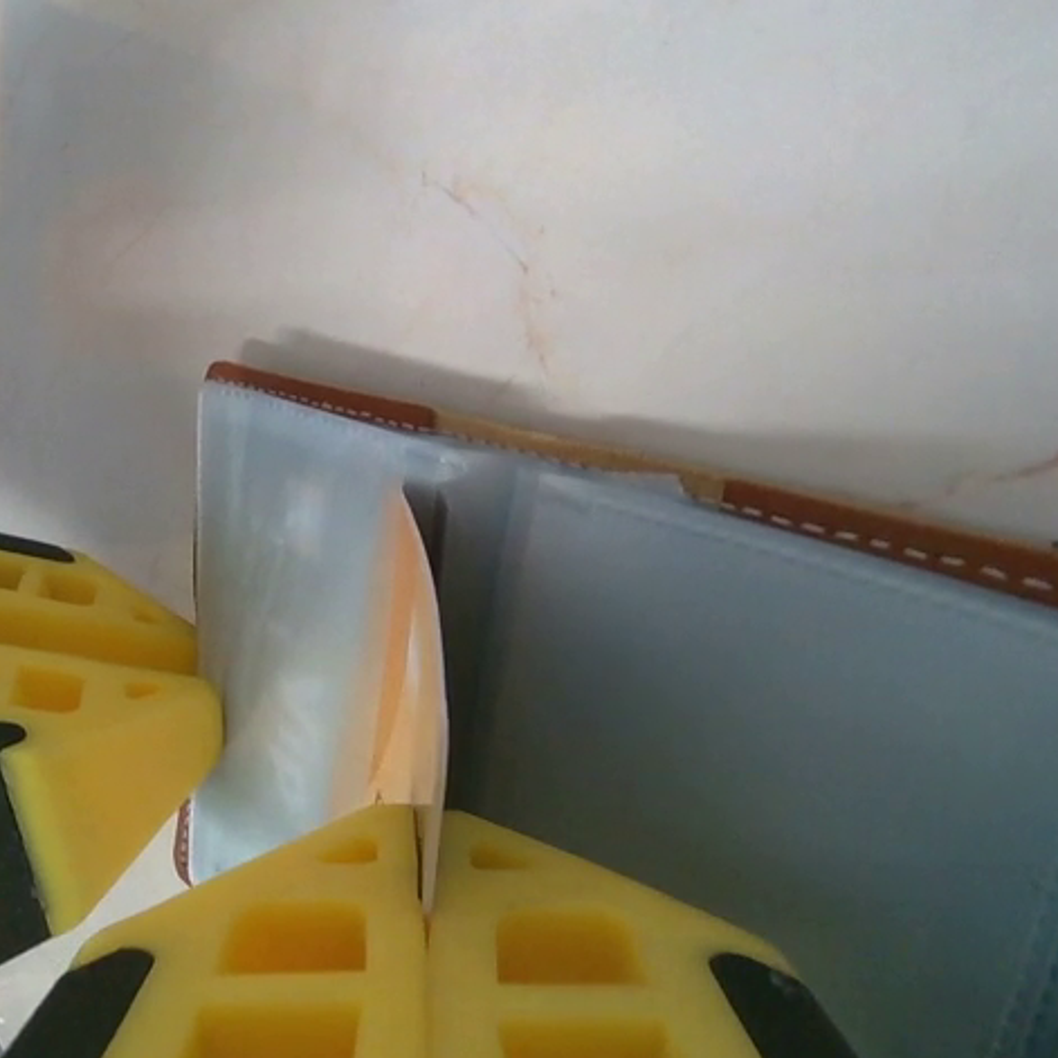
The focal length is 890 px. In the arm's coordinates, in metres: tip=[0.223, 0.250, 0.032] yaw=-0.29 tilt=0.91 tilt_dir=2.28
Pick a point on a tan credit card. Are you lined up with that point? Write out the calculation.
Tan credit card: pixel (418, 652)
Where the gripper would land if lowered straight down: (543, 815)
Offset right in the picture ≈ -0.008 m
Offset up in the picture ≈ 0.021 m
Picture right, in the arm's axes = (cos(yaw), sin(yaw)) = (cos(-0.29), sin(-0.29)) = (0.958, -0.286)
Picture up, in the arm's axes = (-sin(yaw), cos(yaw)) = (0.286, 0.958)
Move = offset right · picture right + offset up · picture up = -0.008 · (0.958, -0.286) + 0.021 · (0.286, 0.958) = (-0.002, 0.022) m
Goal = tip + move = (0.223, 0.250) + (-0.002, 0.022) = (0.221, 0.272) m
Distance to move = √((-0.002)² + 0.022²) = 0.022 m
Lined up (within 0.02 m)? 0.022 ≥ 0.02, so no
